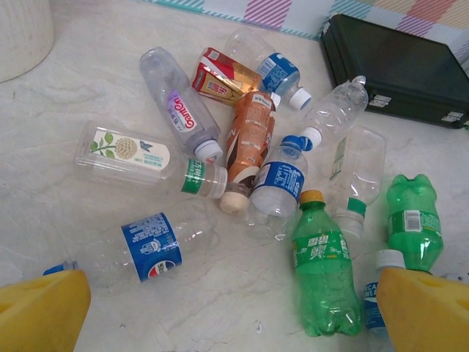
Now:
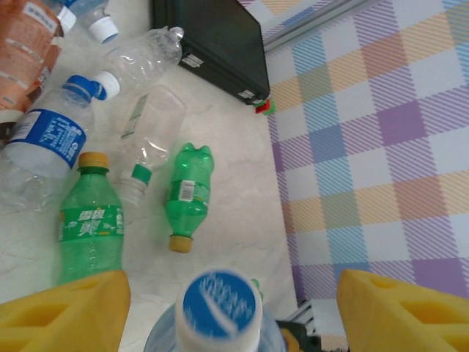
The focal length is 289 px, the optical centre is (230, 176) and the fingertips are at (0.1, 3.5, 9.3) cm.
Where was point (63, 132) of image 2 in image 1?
[288, 174]
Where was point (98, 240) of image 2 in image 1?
[328, 263]
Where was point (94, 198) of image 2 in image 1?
[317, 227]
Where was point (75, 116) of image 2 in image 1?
[294, 163]
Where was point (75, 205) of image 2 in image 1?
[303, 234]
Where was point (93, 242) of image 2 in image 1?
[323, 265]
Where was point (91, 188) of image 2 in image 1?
[313, 219]
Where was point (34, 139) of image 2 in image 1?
[270, 182]
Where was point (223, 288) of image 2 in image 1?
out of view
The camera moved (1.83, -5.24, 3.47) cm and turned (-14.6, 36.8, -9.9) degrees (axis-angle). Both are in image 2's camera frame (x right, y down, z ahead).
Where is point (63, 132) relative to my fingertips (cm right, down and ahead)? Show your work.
Match in image 1: (288, 174)
Lens distortion: small
Corrected for the turn = (288, 174) rotated by (14.6, -36.8, 9.9) degrees = (98, 86)
Disparity in y = 86 - 132 = -46 px
Pixels from centre = 86 - 176 = -90 px
Depth = (focal length · move down - pixels from centre · move ahead) / disparity = (289 · (-5.24) - (-90) · 3.47) / (-46) = (-1514.36 - (-312.3)) / (-46) = -1202.06 / (-46) = 26.1 cm
Right of the camera ≈ -15.3 cm
Down from the camera ≈ -4.1 cm
From the fingertips = (right, down, depth) - fingertips = (-15.3, -4.1, 26.1) - (0.1, 3.5, 9.3) = (-15.4, -7.6, 16.8) cm
Is that point where the fingertips would close? no
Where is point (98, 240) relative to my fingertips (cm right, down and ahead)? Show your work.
Match in image 1: (328, 263)
Lens distortion: small
Corrected for the turn = (328, 263) rotated by (14.6, -36.8, 9.9) degrees = (126, 184)
Disparity in y = 184 - 240 = -56 px
Pixels from centre = 184 - 176 = 8 px
Depth = (focal length · move down - pixels from centre · move ahead) / disparity = (289 · (-5.24) - 8 · 3.47) / (-56) = (-1514.36 - 27.76) / (-56) = -1542.12 / (-56) = 27.5 cm
Right of the camera = (x - centre x) · depth / focal length = (98 - 230) · 27.5 / 289 = -12.6 cm
Down from the camera = (y - centre y) · depth / focal length = (240 - 176) · 27.5 / 289 = 6.1 cm
From the fingertips = (right, down, depth) - fingertips = (-12.6, 6.1, 27.5) - (0.1, 3.5, 9.3) = (-12.7, 2.6, 18.2) cm
Is that point where the fingertips would close? no
